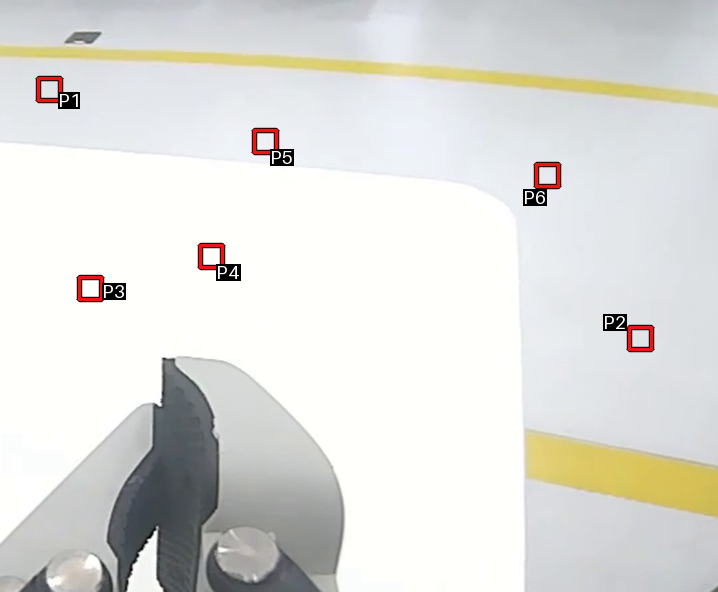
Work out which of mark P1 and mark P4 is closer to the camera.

mark P4

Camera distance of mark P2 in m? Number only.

1.37

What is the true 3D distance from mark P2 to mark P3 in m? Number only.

1.20

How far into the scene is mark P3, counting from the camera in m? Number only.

0.40

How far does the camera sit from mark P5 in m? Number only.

1.84

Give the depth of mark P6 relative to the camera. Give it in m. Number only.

1.81

